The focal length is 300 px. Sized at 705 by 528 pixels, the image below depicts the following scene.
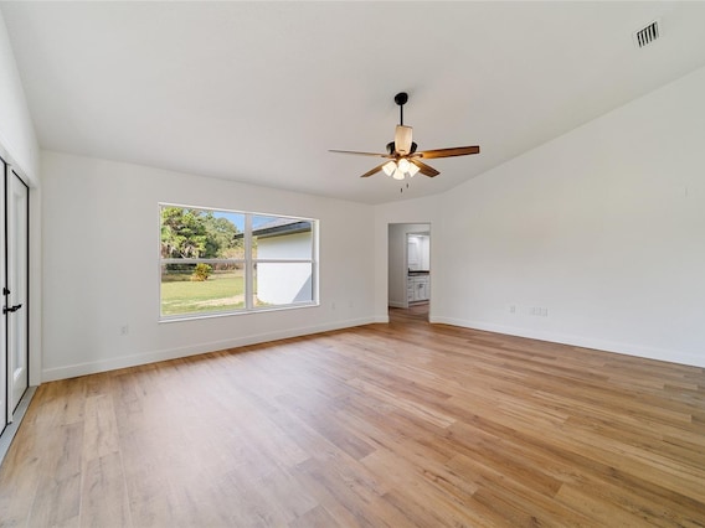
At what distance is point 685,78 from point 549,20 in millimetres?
2672

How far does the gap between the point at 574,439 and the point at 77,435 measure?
3.71 m

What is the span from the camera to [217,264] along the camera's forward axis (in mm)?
4643

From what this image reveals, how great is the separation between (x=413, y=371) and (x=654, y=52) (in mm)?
4349

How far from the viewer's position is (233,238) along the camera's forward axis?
4843 millimetres

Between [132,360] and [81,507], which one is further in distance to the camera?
[132,360]

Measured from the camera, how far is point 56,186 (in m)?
3.53

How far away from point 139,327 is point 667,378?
6.27 meters

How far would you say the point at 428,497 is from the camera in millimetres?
1637

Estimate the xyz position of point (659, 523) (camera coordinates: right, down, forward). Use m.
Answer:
(1.53, 1.29, 1.43)

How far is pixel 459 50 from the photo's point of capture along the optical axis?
8.65 feet

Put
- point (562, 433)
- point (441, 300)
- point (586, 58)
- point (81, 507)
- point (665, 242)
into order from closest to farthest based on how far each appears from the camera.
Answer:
point (81, 507) < point (562, 433) < point (586, 58) < point (665, 242) < point (441, 300)

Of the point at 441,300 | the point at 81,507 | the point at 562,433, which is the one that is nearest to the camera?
the point at 81,507

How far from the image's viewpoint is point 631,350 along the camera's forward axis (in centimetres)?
395

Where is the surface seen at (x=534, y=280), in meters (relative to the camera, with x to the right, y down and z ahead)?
(3.08, 0.28, 4.94)

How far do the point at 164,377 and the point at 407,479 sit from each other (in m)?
3.01

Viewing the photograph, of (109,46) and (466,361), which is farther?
(466,361)

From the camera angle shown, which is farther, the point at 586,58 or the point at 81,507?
the point at 586,58

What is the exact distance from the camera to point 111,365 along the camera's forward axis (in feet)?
12.4

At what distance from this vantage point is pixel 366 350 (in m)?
4.47

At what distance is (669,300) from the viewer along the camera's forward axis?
3690mm

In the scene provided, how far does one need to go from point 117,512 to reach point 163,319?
9.66ft

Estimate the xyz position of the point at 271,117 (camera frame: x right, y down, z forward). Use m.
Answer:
(-0.85, -1.56, 3.23)
